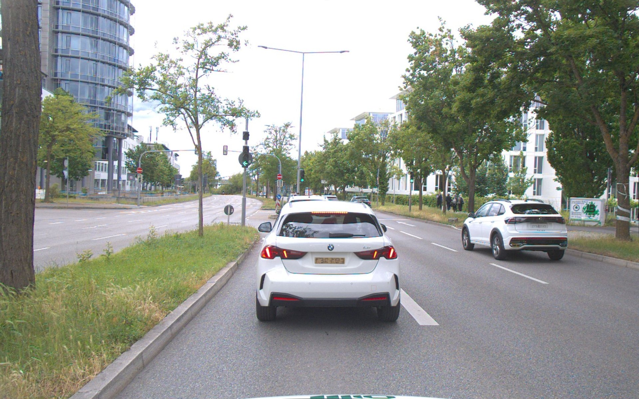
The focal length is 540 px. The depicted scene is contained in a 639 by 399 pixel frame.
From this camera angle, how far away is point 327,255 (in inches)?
243

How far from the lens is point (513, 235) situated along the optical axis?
13143 millimetres

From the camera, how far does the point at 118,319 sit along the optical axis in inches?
217

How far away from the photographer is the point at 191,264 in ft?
32.8

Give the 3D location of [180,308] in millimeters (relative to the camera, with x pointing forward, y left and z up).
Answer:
(6647, 1788, -1327)

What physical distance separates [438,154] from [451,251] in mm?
22959

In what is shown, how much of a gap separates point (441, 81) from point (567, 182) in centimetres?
1008

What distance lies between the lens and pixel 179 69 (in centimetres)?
1375

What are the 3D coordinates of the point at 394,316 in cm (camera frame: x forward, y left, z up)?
(640, -83, -137)

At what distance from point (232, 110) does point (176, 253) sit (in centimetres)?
459

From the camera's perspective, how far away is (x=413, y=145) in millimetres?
38666

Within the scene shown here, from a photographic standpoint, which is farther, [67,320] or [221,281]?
[221,281]

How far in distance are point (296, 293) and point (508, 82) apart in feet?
54.2

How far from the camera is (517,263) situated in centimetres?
1306

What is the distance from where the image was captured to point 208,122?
1532cm

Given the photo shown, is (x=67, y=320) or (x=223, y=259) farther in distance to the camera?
(x=223, y=259)

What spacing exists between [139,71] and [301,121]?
23.7 m

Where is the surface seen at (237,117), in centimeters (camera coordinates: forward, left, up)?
(1583, 257, 221)

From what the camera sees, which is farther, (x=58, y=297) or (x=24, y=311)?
(x=58, y=297)

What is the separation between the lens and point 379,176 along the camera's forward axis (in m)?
65.2

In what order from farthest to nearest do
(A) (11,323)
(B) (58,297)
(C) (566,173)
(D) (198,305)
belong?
(C) (566,173)
(D) (198,305)
(B) (58,297)
(A) (11,323)

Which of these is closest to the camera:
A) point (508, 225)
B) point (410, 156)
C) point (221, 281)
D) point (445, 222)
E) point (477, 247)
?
point (221, 281)

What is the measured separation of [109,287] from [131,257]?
161 inches
